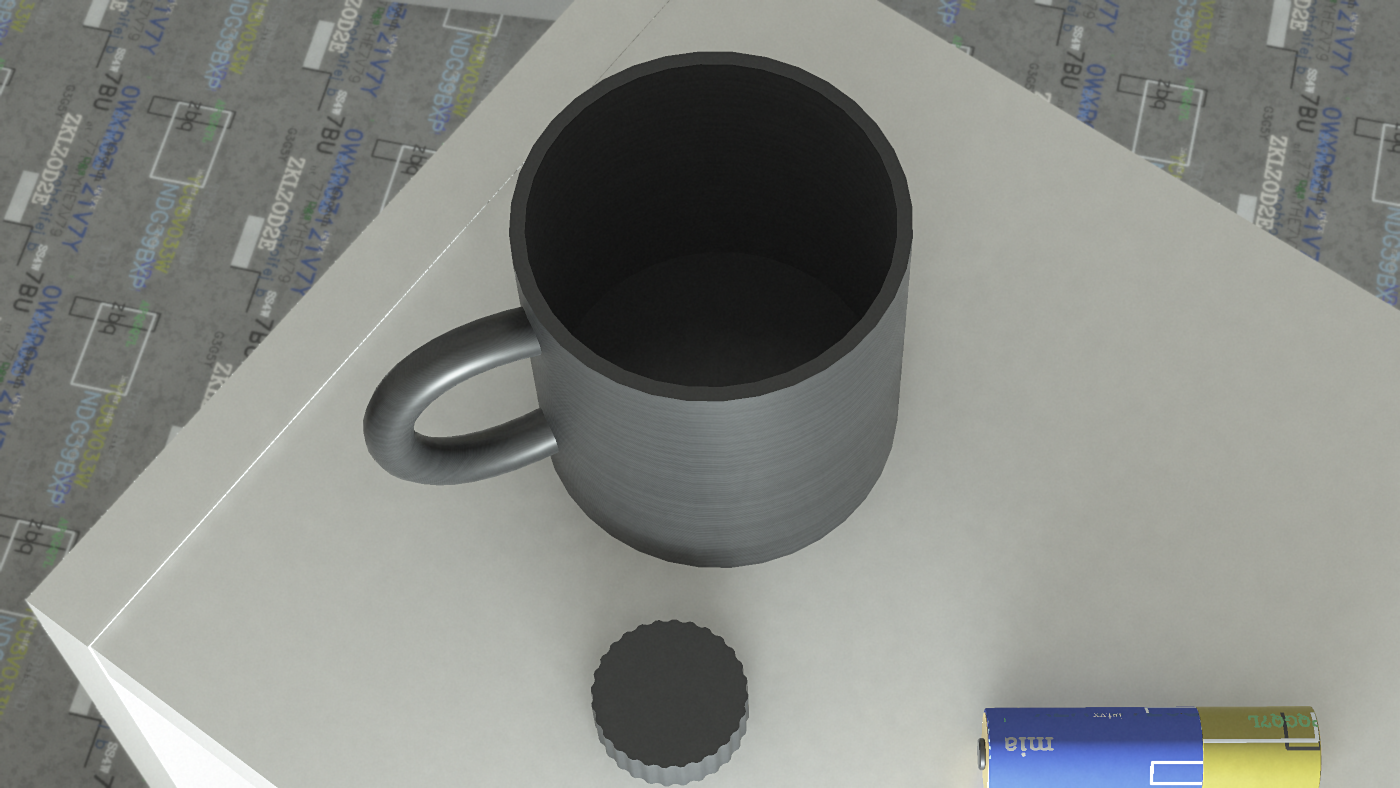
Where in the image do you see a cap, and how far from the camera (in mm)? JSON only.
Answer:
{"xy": [670, 702], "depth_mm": 543}

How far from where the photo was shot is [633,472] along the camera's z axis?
53.4cm

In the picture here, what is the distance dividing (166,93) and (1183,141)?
85.7 centimetres

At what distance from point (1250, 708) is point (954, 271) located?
12.1 cm

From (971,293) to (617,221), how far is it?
0.269 ft

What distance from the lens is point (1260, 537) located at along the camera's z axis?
0.57 metres

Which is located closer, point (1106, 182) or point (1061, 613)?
point (1061, 613)

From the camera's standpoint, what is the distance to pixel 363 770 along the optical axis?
1.806 feet

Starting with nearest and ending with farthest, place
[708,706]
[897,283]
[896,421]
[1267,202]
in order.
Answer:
1. [897,283]
2. [708,706]
3. [896,421]
4. [1267,202]

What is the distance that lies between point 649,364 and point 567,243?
0.04 meters

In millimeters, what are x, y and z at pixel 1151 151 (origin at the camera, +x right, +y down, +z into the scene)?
(374, -201, 2244)

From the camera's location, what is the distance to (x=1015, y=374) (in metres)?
0.59

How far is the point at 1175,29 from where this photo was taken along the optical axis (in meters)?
2.30

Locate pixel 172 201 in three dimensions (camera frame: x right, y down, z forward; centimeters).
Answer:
(-43.8, -16.0, 224.9)

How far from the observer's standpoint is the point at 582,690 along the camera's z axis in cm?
55.7

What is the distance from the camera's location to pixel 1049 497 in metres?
0.57

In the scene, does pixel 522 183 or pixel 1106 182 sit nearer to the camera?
pixel 522 183

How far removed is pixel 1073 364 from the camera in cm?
58.7
